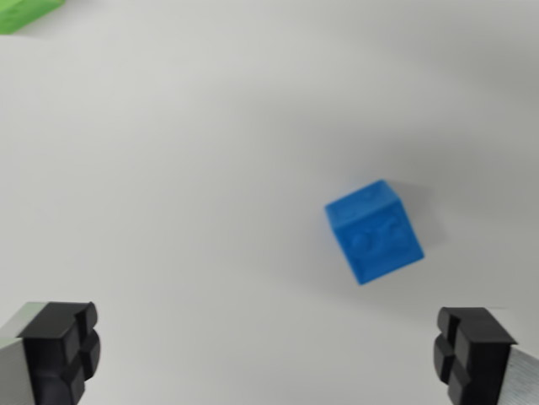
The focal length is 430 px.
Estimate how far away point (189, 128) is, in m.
0.341
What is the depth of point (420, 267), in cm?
37.9
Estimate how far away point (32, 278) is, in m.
0.379
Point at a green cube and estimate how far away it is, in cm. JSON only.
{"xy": [18, 13], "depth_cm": 28.9}
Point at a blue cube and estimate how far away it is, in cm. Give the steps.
Position in the image: (369, 221)
Endpoints: (356, 192), (391, 271)
Apparent size = √((391 - 356)² + (271 - 192)²) = 86 px
True size ≈ 6.8 cm
Depth = focal length · true size / apparent size = 430 · 6.8 / 86 = 34.0 cm
